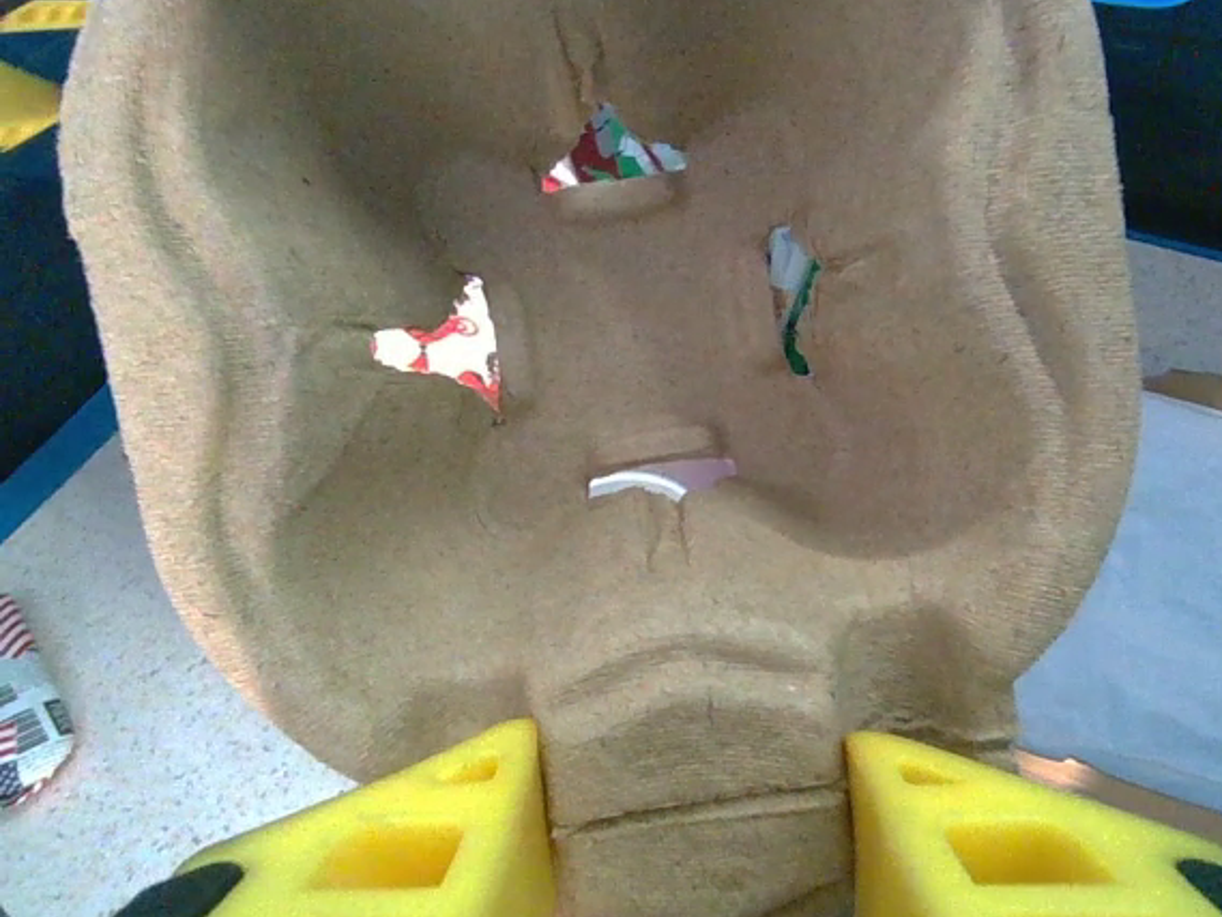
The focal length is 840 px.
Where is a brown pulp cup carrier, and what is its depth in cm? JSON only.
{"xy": [645, 368], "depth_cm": 12.3}
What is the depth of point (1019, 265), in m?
0.087
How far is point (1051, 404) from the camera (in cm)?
8.7
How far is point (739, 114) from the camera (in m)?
0.109
